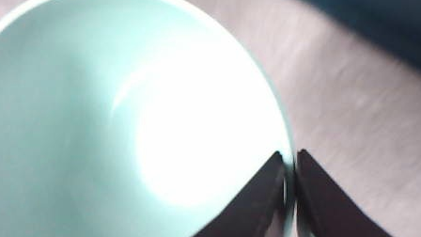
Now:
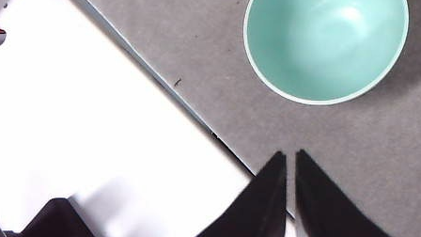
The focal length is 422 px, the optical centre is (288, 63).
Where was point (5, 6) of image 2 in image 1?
out of view
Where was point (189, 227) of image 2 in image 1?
out of view
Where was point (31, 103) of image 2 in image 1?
out of view
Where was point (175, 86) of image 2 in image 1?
hidden
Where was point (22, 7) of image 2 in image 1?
out of view
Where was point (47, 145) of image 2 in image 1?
out of view
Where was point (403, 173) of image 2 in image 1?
out of view
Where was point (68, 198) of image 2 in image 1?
out of view
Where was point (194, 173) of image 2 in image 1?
out of view
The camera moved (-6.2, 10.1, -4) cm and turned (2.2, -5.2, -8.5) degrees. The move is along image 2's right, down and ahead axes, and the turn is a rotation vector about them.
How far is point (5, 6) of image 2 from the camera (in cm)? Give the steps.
Match in image 1: out of view, so can't triangulate
Depth ≈ 47.3 cm
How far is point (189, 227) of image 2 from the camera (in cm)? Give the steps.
Match in image 1: out of view, so can't triangulate
Depth ≈ 34.7 cm
